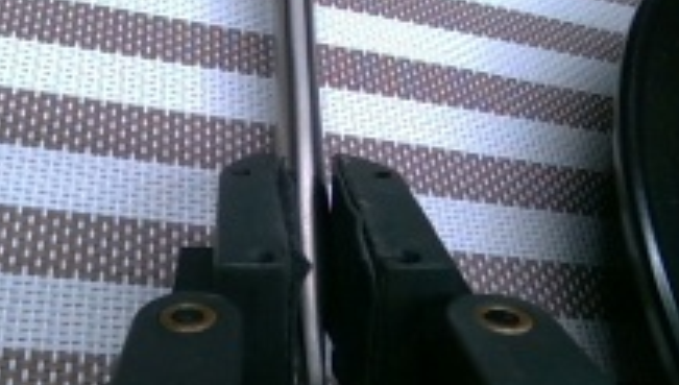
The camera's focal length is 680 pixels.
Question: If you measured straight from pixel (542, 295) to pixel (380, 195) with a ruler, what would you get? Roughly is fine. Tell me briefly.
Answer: That's roughly 0.05 meters.

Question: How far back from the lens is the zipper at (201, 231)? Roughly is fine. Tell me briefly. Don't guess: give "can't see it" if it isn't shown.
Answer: can't see it

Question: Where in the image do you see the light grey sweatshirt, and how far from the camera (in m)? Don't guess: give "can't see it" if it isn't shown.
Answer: can't see it

